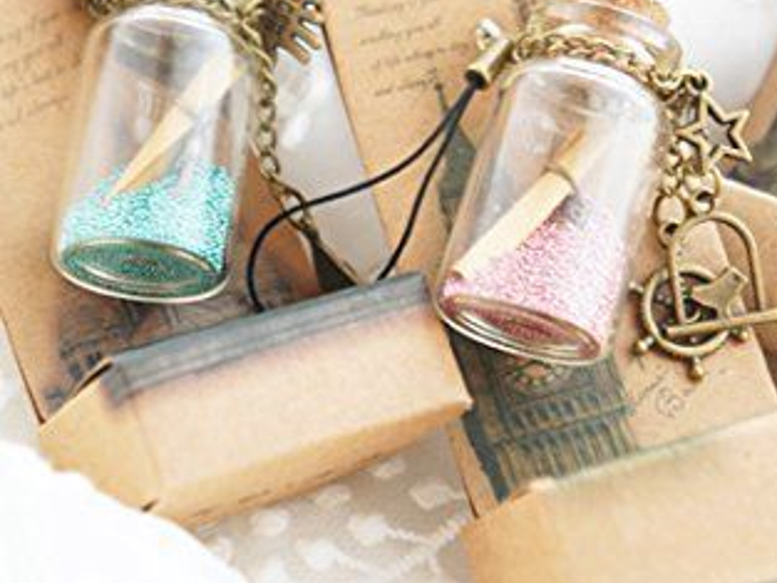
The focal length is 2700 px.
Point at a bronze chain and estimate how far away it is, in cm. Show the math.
Location: (678, 204)
Endpoints: (626, 45), (726, 341)
Span in the image = √((726 − 626)² + (341 − 45)²) = 312 px
Real span ≈ 3.4 cm
Depth = focal length × real span ÷ span in the image = 2700 × 3.4 ÷ 312 = 29.4 cm
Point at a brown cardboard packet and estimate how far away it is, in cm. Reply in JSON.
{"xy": [423, 63], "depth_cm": 30.5}
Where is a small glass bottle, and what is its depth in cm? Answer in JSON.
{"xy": [559, 184], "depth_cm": 28.9}
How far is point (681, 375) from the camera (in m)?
0.296
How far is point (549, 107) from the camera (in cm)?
29.4
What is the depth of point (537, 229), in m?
0.286
